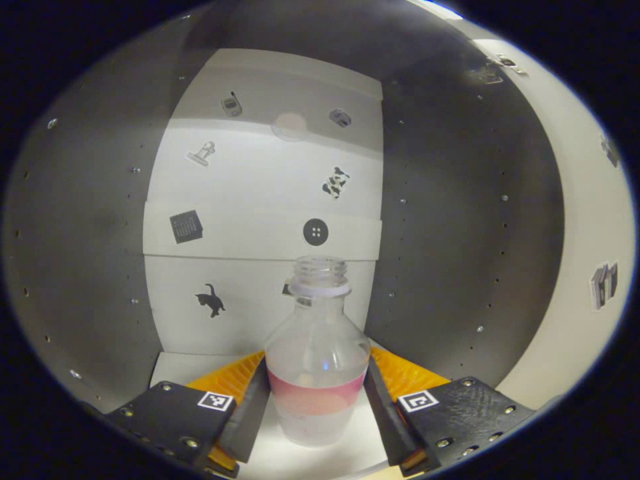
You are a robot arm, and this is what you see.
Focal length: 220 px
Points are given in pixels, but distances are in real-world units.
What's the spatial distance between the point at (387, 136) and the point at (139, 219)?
About 417 mm.
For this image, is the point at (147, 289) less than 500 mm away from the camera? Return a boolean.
True
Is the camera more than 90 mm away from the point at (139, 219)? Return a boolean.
True
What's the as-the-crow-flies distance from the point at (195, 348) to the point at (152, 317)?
About 86 mm, straight-line.
